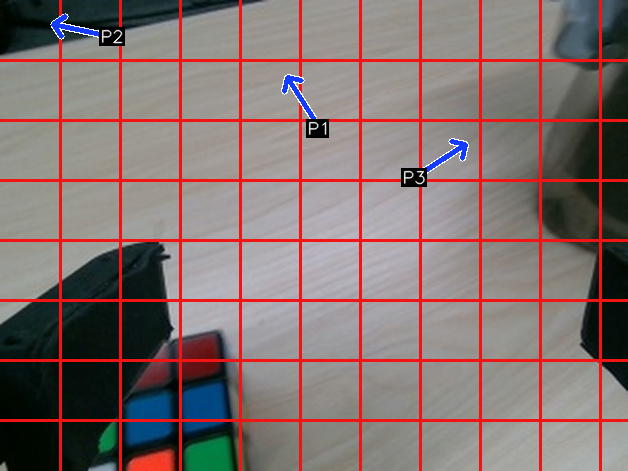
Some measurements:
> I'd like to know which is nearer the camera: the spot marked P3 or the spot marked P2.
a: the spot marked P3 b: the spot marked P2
a
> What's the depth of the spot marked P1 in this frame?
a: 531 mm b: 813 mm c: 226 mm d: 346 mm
d
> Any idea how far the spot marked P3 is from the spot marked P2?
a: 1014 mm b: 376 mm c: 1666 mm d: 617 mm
c
